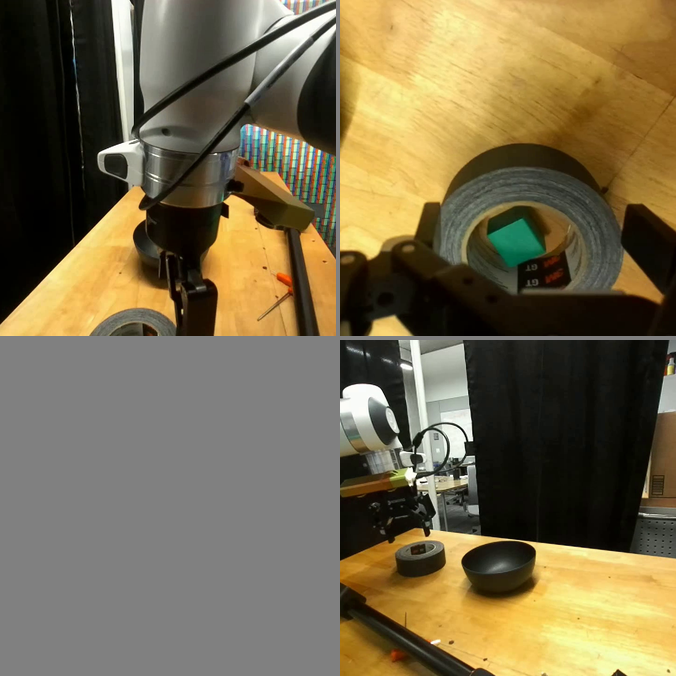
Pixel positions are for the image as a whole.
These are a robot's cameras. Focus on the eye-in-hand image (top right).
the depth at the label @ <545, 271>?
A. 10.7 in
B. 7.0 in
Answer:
A
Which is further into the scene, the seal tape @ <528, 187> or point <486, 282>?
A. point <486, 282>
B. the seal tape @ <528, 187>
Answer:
B
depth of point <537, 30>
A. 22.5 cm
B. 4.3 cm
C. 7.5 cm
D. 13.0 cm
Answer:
A
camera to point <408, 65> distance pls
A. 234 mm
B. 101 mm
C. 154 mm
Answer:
A
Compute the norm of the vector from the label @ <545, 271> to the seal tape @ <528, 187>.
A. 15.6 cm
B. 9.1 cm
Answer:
B
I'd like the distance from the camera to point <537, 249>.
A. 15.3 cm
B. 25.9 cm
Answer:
B
